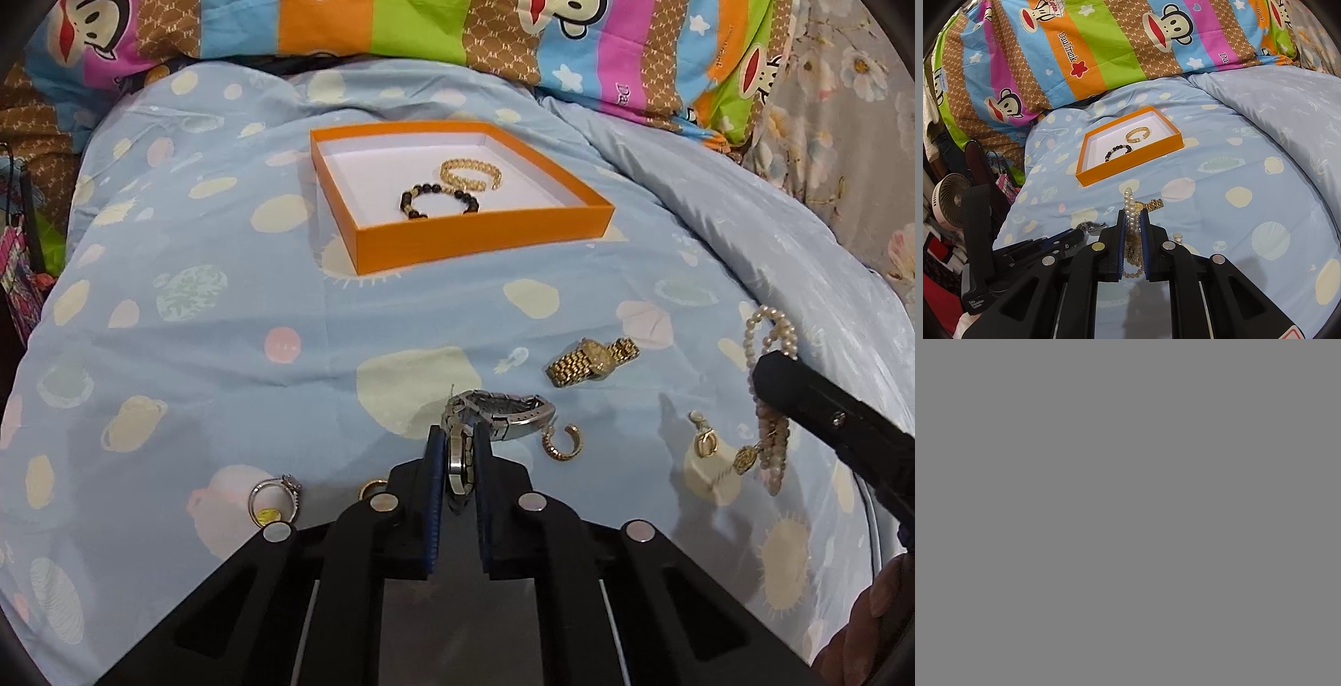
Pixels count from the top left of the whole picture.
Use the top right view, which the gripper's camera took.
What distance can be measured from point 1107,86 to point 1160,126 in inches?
12.39

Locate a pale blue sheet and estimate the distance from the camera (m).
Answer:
[1249, 162], 0.194 m

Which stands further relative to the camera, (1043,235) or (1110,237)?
(1043,235)

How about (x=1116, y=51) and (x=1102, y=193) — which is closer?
(x=1102, y=193)

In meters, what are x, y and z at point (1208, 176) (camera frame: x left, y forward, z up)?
(-0.106, 0.210, -0.002)

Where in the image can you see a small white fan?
[948, 202]

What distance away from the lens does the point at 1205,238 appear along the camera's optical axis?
0.496 feet

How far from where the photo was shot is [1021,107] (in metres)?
0.561

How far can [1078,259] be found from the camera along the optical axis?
0.222 ft

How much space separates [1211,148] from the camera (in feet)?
0.816

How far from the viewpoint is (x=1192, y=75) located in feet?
1.694

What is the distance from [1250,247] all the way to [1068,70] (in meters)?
0.705

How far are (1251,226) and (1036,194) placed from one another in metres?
0.450

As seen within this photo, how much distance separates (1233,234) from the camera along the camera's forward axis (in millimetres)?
139

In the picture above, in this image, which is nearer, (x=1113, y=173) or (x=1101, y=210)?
(x=1101, y=210)

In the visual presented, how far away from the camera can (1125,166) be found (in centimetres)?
28.8

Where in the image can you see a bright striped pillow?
(1090, 57)

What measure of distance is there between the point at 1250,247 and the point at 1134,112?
41.7cm

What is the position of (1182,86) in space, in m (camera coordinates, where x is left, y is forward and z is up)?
(-0.157, 0.448, 0.284)

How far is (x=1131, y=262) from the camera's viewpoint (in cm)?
10.5
